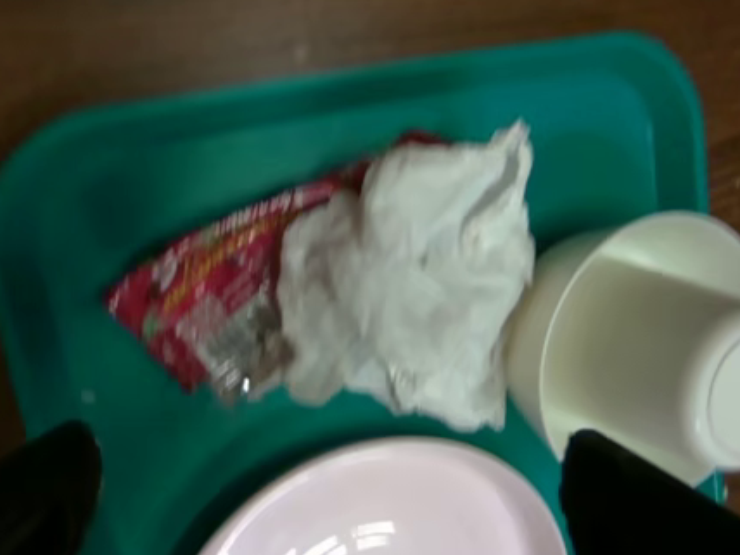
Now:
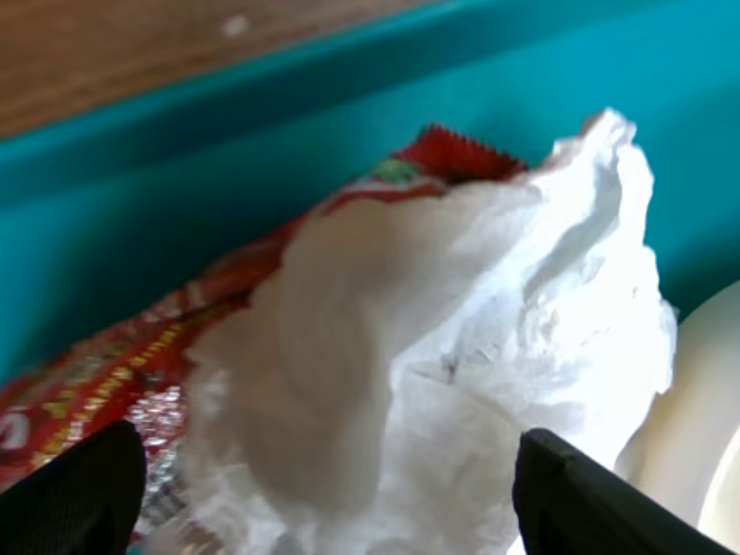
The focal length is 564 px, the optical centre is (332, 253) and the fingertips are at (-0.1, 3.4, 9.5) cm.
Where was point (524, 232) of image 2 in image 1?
[475, 177]
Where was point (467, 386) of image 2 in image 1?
[431, 272]
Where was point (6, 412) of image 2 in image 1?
[164, 254]
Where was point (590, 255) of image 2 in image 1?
[500, 199]
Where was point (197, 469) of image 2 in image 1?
[290, 297]
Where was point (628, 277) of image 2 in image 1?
[515, 217]
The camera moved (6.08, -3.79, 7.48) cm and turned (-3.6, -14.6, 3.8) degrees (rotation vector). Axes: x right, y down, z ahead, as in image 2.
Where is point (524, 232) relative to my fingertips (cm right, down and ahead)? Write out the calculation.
Match in image 1: (475, 177)
Lens distortion: small
With the camera's turn undone = (475, 177) rotated by (3.6, 14.6, -3.8) degrees = (638, 115)
Disparity in y = 115 − 232 = -117 px
Pixels from centre = 115 − 253 = -138 px
Depth = (focal length × move down − pixels from centre × move ahead) / disparity = (564 × (-3.79) − (-138) × 7.48) / (-117) = (-2137.56 − (-1032.24)) / (-117) = -1105.32 / (-117) = 9.4 cm
Right of the camera = (x − centre x) × depth / focal length = (524 − 332) × 9.4 / 564 = 3.2 cm
Down from the camera = (y − centre y) × depth / focal length = (232 − 253) × 9.4 / 564 = -0.4 cm
From the fingertips = (right, down, depth) − fingertips = (3.2, -0.4, 9.4) − (-0.1, 3.4, 9.5) = (3.3, -3.8, -0.1) cm
Is that point where the fingertips would close? no
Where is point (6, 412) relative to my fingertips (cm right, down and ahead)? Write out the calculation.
Match in image 1: (164, 254)
Lens distortion: small
With the camera's turn undone = (164, 254) rotated by (3.6, 14.6, -3.8) degrees = (312, 225)
Disparity in x = 312 − 6 = 306 px
Pixels from centre = 312 − 332 = -20 px
Depth = (focal length × move right − pixels from centre × move ahead) / disparity = (564 × 6.08 − (-20) × 7.48) / 306 = (3429.12 − (-149.6)) / 306 = 3578.72 / 306 = 11.7 cm
Right of the camera = (x − centre x) × depth / focal length = (6 − 332) × 11.7 / 564 = -6.8 cm
Down from the camera = (y − centre y) × depth / focal length = (412 − 253) × 11.7 / 564 = 3.3 cm
From the fingertips = (right, down, depth) − fingertips = (-6.8, 3.3, 11.7) − (-0.1, 3.4, 9.5) = (-6.7, -0.1, 2.2) cm
Is that point where the fingertips would close? no
